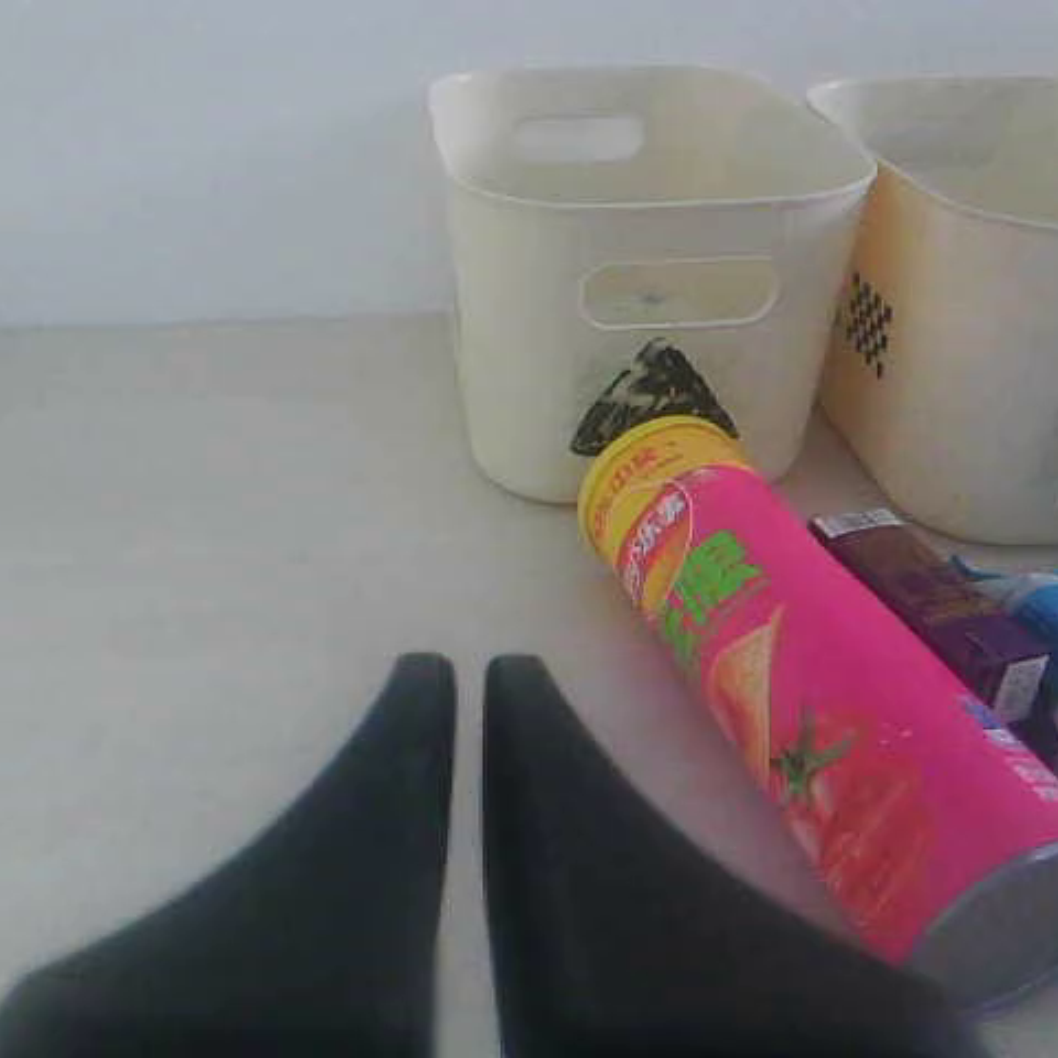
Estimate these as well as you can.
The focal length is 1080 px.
**Question:** Measure the pink chip can at x=843, y=719 for me, longest side. Measure in inches.
**Answer:** It measures roughly 9 in.

**Question:** How far back from the lens is the triangle bin at x=633, y=287 in inches?
**Answer:** That's 19 in.

**Question:** How far off is the pink chip can at x=843, y=719 from whoever took this picture in inches?
**Answer:** I'd estimate 12 in.

**Question:** Work out how far the dark purple carton at x=942, y=620 is from the camera's viewpoint. Measure in inches.
**Answer:** Depth: 13 in.

**Question:** Exceeds 1 in in width: the pink chip can at x=843, y=719?
**Answer:** yes

